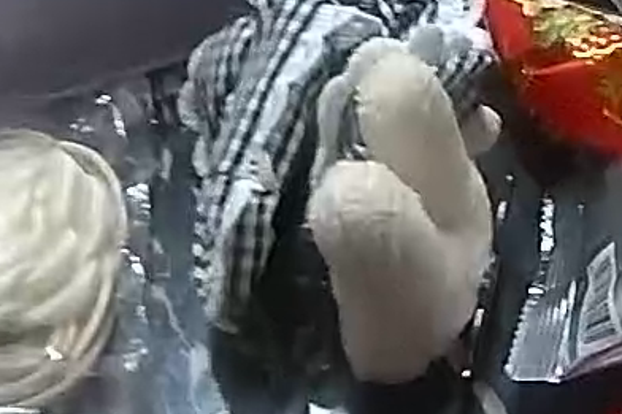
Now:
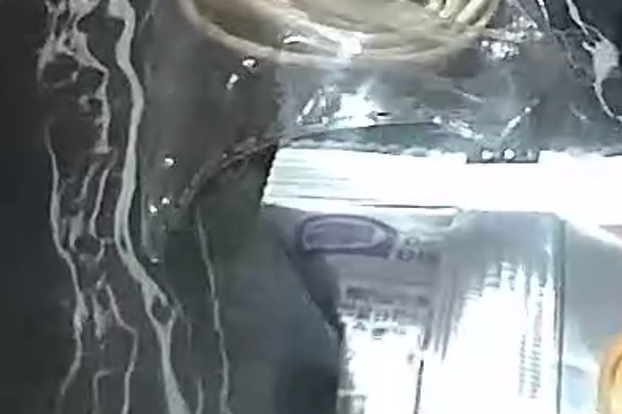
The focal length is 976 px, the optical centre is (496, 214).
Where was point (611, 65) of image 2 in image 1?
[203, 369]
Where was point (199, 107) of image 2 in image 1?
out of view
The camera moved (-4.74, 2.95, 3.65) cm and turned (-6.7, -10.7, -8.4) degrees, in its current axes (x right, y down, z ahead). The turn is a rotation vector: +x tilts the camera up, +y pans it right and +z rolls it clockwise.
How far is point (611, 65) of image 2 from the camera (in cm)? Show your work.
Same point in image 1: (203, 369)
Lens distortion: too large to triangulate
Depth by eye ≈ 17.6 cm
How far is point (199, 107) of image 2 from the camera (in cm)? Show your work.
Same point in image 1: out of view, so can't triangulate
Depth by eye ≈ 16.6 cm
